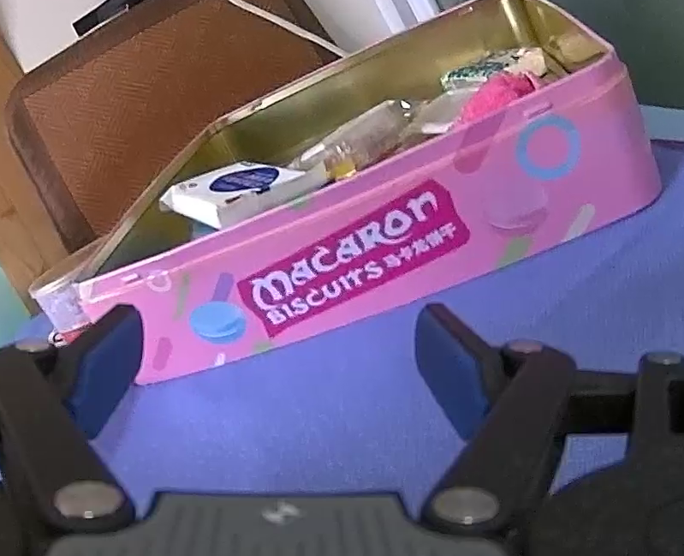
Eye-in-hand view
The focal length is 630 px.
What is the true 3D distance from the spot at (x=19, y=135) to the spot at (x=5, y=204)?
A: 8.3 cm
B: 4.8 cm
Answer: A
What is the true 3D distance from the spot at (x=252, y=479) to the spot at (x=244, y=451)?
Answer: 1.8 cm.
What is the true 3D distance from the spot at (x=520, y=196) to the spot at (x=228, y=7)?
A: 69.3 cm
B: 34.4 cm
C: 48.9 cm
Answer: C
